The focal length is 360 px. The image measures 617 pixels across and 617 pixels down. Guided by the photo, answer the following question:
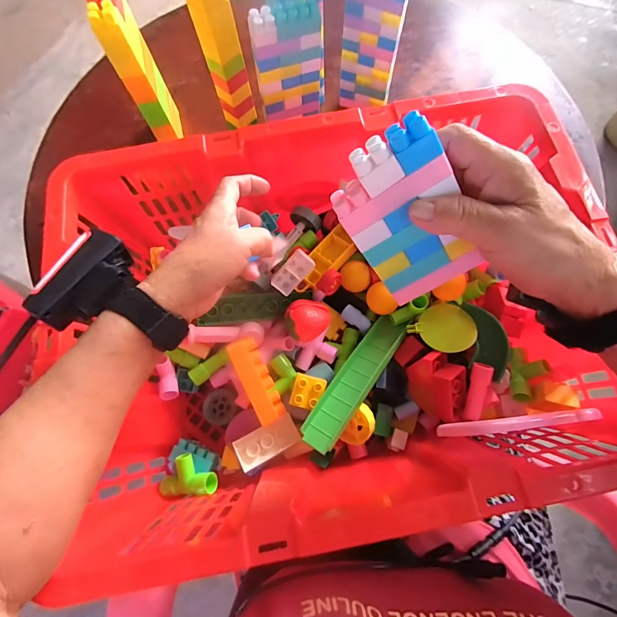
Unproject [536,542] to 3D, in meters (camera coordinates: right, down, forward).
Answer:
(0.256, 0.261, 0.405)

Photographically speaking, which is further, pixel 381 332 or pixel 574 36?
pixel 574 36

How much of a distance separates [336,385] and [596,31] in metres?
1.677

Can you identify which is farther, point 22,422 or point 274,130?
point 274,130

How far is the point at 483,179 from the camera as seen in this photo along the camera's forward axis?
201mm

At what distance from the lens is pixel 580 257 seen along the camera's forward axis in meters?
0.187

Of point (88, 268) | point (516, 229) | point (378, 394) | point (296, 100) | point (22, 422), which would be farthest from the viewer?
point (296, 100)

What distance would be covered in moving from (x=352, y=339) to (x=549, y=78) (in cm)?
51.5

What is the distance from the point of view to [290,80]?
40.3cm

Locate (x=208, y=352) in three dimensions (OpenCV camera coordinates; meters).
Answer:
(-0.110, 0.047, 0.403)

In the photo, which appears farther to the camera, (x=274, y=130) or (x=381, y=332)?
(x=381, y=332)

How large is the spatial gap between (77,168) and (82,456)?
0.258 m

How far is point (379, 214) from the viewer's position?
0.719 ft

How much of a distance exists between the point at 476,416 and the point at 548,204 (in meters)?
0.239

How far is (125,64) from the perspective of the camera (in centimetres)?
39.5

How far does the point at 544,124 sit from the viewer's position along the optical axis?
0.321 m

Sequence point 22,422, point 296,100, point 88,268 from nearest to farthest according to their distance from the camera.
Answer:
1. point 22,422
2. point 88,268
3. point 296,100

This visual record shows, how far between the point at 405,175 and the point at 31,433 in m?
0.260

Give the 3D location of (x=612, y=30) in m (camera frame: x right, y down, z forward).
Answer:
(1.071, -0.979, 1.190)

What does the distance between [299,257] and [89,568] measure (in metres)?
0.297

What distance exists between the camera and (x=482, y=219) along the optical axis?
0.635 feet

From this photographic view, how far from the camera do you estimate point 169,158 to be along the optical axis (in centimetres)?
34.4

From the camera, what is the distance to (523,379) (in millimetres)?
351
